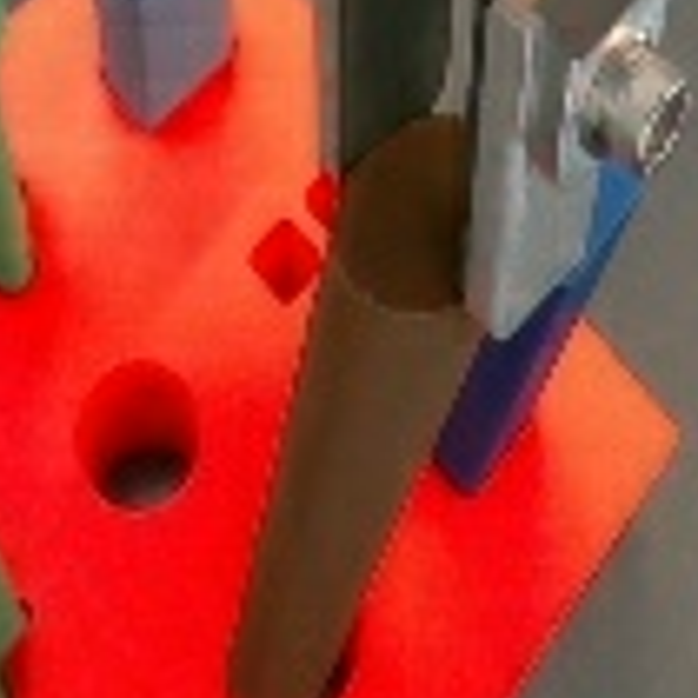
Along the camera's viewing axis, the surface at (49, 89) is 13.5 in out.
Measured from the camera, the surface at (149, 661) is 11.2 in away.
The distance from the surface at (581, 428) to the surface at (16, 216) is 6.9 in.
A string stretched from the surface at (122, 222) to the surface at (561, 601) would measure 6.3 in.
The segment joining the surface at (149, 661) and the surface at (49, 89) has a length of 5.7 in.
